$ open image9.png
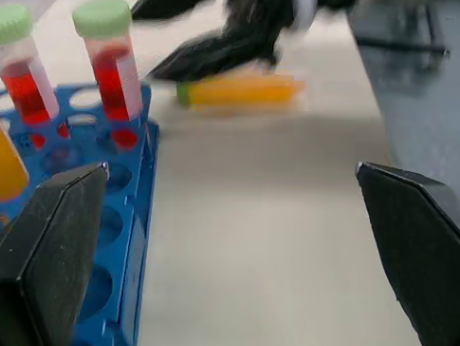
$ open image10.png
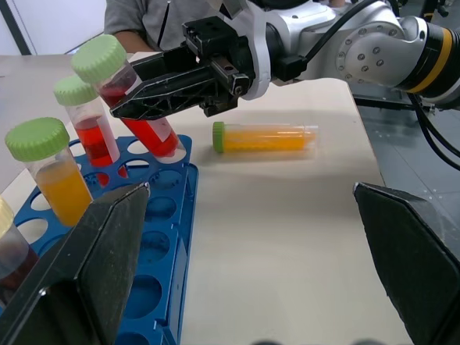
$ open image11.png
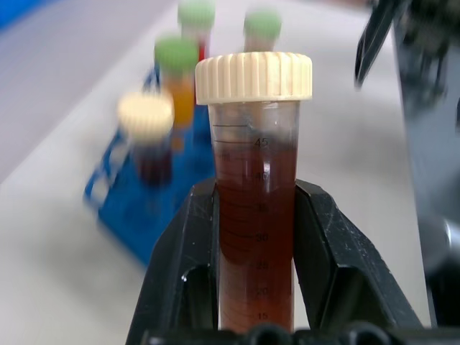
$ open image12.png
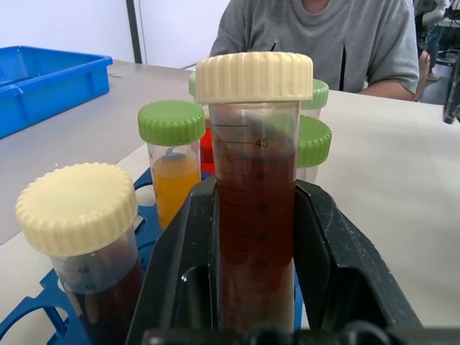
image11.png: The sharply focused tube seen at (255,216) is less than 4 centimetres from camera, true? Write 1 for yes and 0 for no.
0

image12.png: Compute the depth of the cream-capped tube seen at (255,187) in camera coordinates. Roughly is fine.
About 8 centimetres.

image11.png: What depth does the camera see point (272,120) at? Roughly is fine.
Close to 7 centimetres.

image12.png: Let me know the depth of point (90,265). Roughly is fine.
Somewhere near 9 centimetres.

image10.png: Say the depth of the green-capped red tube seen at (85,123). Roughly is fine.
It's roughly 25 centimetres from the lens.

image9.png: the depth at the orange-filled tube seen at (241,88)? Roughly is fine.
Estimated at 33 centimetres.

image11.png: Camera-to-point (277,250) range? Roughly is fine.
I'd say 8 centimetres.

